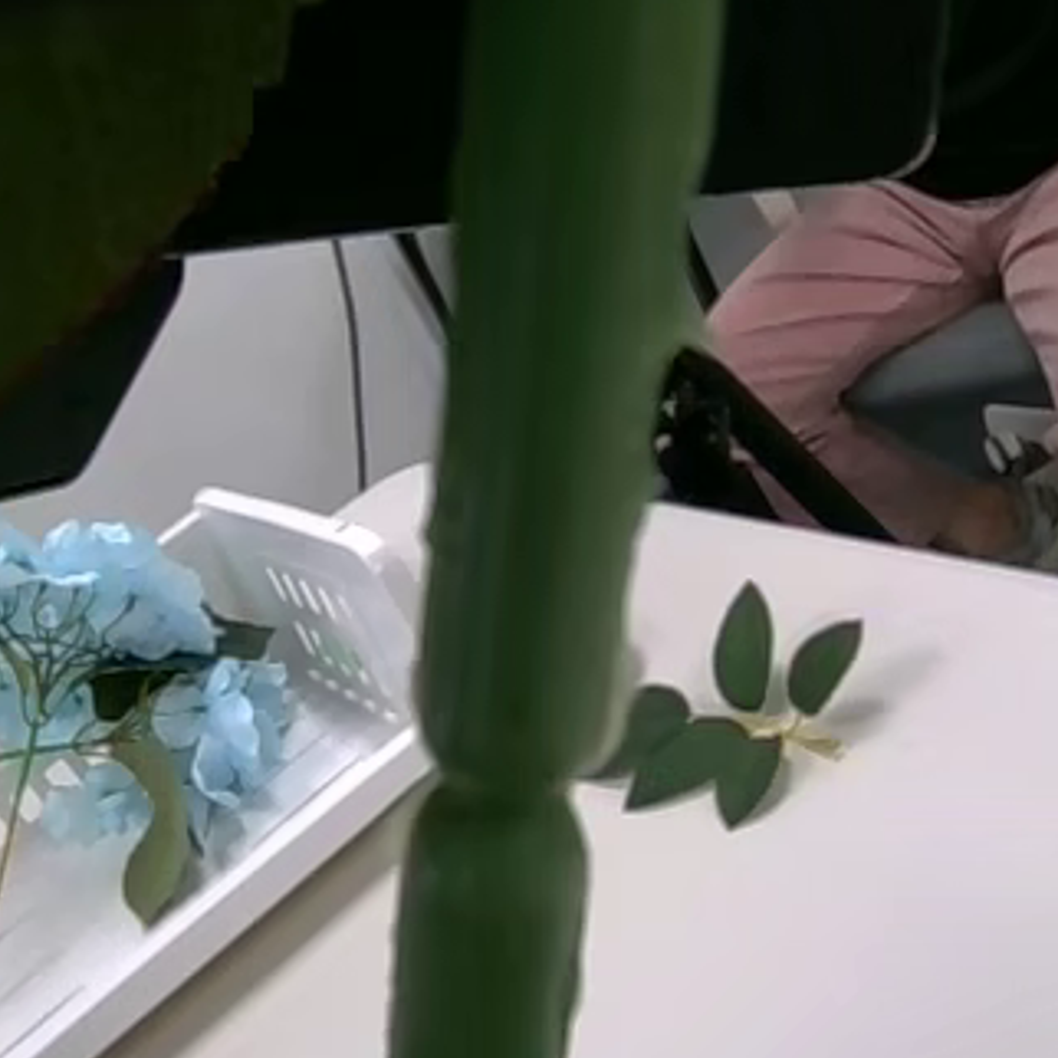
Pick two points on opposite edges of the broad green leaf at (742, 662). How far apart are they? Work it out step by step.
Physical span ≈ 5.2 cm
Opposite edges: (742, 593), (742, 708)
Apparent span = 708 − 593 = 115 px
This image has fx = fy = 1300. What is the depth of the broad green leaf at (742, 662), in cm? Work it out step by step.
Distance = focal length × physical span / apparent span = 1300 × 5.2 / 115 = 58.8 cm
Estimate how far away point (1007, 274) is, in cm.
131.2
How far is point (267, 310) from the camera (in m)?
2.550
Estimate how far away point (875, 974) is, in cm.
41.1
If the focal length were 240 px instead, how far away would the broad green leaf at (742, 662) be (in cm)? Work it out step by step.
Distance = focal length × physical span / apparent span = 240 × 5.2 / 115 = 10.9 cm
